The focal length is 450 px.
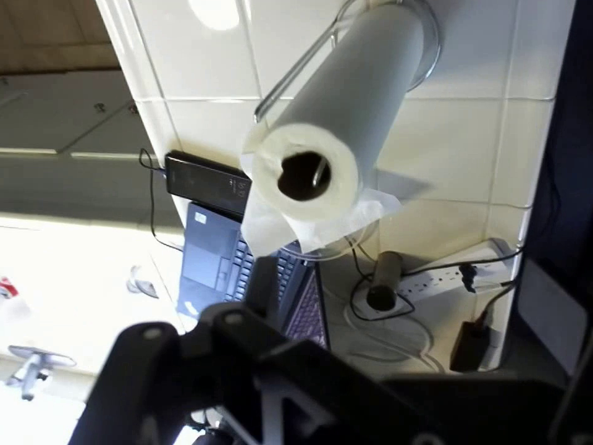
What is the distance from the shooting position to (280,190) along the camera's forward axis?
1.101 feet

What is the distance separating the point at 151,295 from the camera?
1.020 metres

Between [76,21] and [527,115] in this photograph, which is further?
[76,21]

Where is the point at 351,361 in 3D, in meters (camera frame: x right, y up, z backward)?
(0.114, -0.286, -0.930)

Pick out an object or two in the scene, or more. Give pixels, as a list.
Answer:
- bent wire (292, 76)

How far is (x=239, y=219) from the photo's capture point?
0.764m

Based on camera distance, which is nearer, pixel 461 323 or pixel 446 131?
pixel 446 131

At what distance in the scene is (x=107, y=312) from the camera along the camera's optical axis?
3.741 ft

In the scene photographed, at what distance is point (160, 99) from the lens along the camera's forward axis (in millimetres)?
666

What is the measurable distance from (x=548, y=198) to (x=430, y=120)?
1.582 feet

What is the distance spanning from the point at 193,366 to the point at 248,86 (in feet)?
1.799

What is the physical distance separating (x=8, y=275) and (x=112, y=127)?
1.553ft

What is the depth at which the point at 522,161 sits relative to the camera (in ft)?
1.828

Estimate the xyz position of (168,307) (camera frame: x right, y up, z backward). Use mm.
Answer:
(-288, -192, -1033)

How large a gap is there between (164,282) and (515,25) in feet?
2.598

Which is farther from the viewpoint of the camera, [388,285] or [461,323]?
[461,323]

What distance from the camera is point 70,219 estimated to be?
95.0 centimetres

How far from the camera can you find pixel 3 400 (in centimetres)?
145.4
